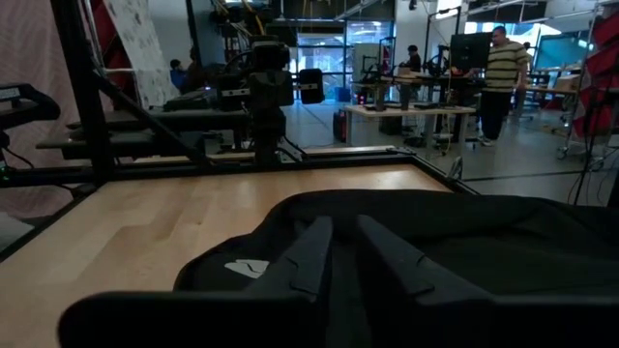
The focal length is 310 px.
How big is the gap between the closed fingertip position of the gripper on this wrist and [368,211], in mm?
376

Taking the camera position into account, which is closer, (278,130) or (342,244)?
(342,244)

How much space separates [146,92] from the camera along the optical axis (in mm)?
2278

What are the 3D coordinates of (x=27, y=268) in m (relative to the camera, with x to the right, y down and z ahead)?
(-0.357, 0.116, 0.392)

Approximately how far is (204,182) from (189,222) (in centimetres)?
18.3

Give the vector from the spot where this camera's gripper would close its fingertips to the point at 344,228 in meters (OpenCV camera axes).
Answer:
(0.038, 0.058, 0.347)

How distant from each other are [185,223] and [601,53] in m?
4.720

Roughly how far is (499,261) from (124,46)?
253.4 centimetres

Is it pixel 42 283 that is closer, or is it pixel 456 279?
pixel 456 279

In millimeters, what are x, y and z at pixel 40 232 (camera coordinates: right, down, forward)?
(-412, 86, 474)

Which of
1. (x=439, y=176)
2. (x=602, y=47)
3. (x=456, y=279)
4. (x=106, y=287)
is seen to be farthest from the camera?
(x=602, y=47)

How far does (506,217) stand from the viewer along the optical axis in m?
0.468

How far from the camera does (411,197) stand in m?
0.497

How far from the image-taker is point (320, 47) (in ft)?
17.533

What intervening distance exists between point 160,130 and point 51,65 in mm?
1647

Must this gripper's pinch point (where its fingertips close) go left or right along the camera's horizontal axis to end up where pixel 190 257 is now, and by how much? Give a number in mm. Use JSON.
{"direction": "left", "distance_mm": 171}

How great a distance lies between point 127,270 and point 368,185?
1.483ft

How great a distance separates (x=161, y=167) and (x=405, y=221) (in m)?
0.593

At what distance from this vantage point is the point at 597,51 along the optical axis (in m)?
3.491

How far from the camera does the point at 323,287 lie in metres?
0.067

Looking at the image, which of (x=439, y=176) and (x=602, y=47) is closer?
(x=439, y=176)

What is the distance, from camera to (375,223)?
97mm

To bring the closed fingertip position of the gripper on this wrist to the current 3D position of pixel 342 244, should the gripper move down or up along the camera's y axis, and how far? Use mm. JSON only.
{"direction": "down", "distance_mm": 76}

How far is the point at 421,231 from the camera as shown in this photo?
17.45 inches

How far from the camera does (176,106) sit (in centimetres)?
118.6

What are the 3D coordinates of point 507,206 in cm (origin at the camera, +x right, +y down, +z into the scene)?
(30.4, 4.7, 48.4)

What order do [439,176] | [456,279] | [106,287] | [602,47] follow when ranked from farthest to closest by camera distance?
[602,47] > [439,176] > [106,287] > [456,279]
